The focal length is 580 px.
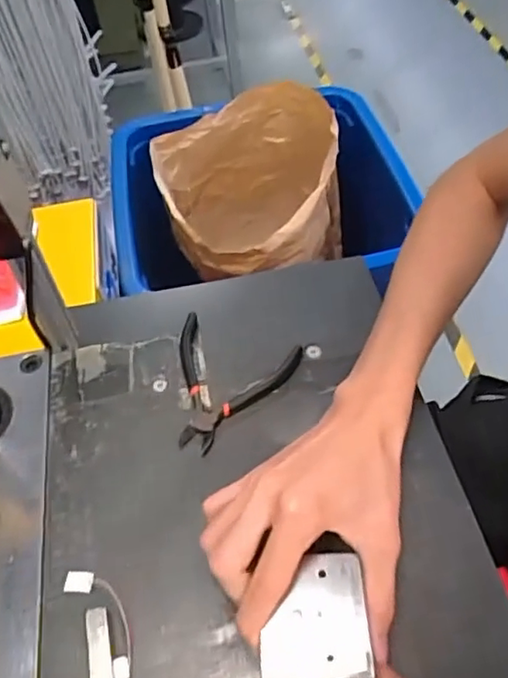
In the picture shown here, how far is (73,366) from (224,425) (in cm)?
14.9

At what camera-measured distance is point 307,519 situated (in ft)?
1.08

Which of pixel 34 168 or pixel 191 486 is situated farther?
pixel 34 168

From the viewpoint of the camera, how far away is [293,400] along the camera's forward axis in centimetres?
47.9

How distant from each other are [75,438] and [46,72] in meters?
1.11

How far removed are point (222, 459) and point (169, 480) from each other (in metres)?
0.04

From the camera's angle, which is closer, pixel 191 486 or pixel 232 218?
pixel 191 486

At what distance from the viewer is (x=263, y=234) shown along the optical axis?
134.2 cm

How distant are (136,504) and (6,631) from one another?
109 millimetres

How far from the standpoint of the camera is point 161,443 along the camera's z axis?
0.46m

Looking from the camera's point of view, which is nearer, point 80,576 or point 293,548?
point 293,548

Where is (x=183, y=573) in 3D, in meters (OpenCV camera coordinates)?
(-0.047, 0.158, 0.406)

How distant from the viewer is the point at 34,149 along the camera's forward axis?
1.40 meters

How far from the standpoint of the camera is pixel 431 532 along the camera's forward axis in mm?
420

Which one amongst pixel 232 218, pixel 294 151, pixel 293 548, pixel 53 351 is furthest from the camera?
pixel 232 218

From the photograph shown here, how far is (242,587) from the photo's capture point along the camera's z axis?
340 millimetres

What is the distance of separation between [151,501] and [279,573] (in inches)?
5.41

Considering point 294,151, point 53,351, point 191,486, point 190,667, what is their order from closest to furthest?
point 190,667 < point 191,486 < point 53,351 < point 294,151

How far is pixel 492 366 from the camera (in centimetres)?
74.6

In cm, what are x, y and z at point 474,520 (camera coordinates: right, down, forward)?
(15.5, 12.7, 41.9)

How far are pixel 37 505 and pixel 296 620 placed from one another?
0.21 meters

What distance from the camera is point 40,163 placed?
1439 mm

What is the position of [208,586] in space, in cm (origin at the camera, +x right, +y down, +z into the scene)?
(-3.0, 16.4, 40.2)
